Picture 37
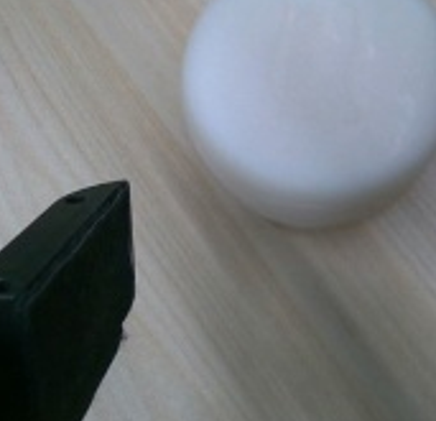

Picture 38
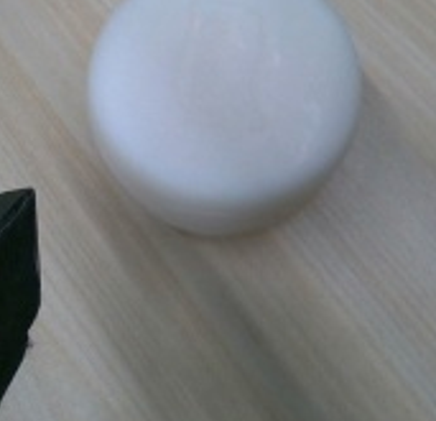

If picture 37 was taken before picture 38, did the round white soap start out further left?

No.

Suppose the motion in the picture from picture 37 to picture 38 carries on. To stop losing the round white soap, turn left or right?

Left.

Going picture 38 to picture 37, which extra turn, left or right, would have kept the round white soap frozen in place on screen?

Right.

